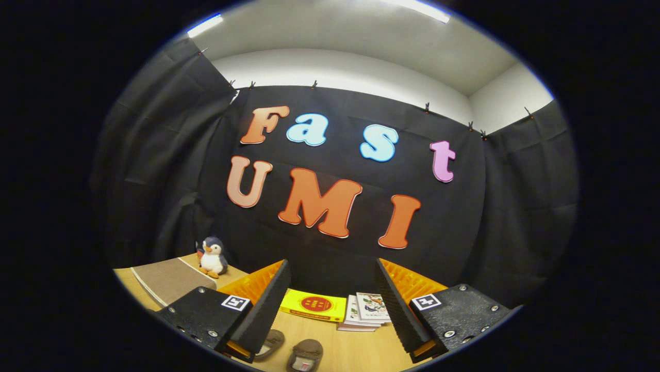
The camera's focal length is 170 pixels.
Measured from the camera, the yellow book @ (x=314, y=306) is 20.6 inches away.
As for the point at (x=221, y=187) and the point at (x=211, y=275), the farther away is the point at (x=221, y=187).
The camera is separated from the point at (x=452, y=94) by 53.1 inches.
